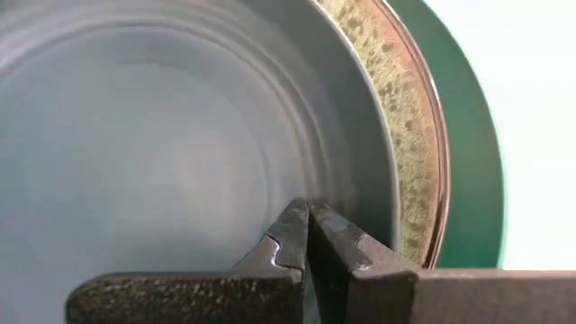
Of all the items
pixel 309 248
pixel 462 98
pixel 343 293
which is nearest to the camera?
pixel 343 293

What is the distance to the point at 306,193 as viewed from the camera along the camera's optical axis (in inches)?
4.67

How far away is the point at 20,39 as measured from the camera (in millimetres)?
124

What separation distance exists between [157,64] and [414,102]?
4.23 inches

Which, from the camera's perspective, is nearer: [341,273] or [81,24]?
[341,273]

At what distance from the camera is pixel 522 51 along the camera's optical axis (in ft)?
0.52

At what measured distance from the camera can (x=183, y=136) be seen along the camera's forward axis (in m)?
0.12

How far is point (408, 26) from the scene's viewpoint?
0.385 feet

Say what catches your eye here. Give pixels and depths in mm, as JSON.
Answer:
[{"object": "olive mottled plate", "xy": [395, 135], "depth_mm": 110}, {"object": "plain green plate", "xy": [468, 135], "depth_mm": 111}]

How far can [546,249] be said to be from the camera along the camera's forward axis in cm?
13.9

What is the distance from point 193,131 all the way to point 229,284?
0.325 ft

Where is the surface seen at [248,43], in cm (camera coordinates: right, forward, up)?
(-1.6, 12.3, 4.9)

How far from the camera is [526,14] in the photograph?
0.16 metres

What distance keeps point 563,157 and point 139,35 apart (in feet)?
0.69

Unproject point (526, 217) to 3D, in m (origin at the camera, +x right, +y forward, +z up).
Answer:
(0.116, 0.142, -0.028)

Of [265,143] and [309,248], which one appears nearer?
[309,248]

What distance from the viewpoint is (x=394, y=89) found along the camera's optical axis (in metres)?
0.11
